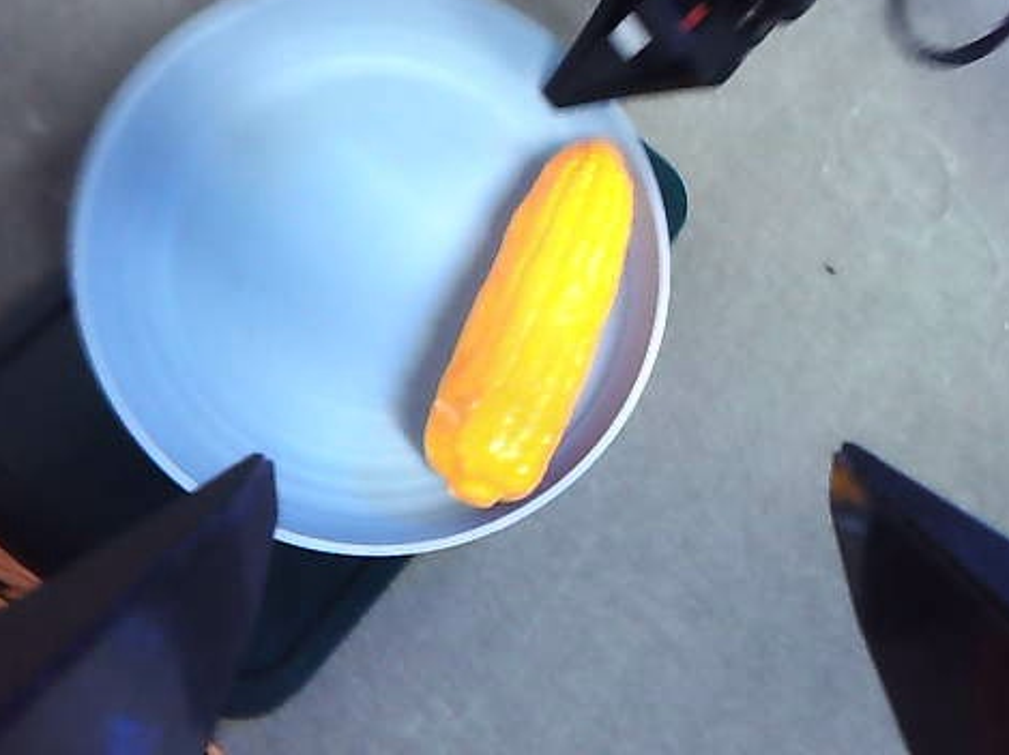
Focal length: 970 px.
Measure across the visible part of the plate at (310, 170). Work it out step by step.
Actual size ≈ 21.6 cm
Edges: (105, 113), (632, 406)
Apparent size = √((632 − 105)² + (406 − 113)²) = 603 px
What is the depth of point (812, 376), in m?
0.41
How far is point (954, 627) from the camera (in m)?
0.09
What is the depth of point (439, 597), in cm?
35.1
